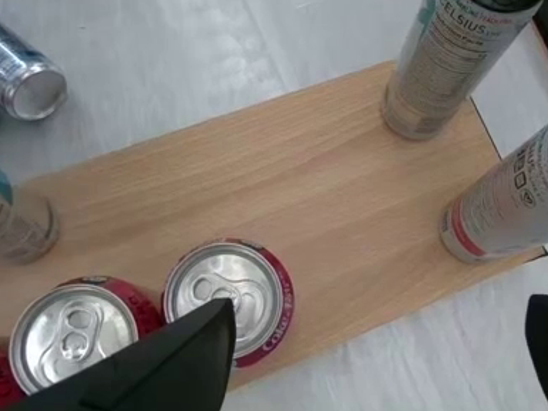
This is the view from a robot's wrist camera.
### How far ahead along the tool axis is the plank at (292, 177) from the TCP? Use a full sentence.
Along the tool axis, the plank at (292, 177) sits beyond the tool tip by 25.6 centimeters.

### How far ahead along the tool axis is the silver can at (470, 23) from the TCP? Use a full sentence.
Along the tool axis, the silver can at (470, 23) sits beyond the tool tip by 16.3 centimeters.

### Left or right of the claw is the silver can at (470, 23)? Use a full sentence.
The silver can at (470, 23) is positioned to the gripper's right.

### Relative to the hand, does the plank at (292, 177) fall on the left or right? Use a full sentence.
With the gripper as reference, the plank at (292, 177) sits to the left.

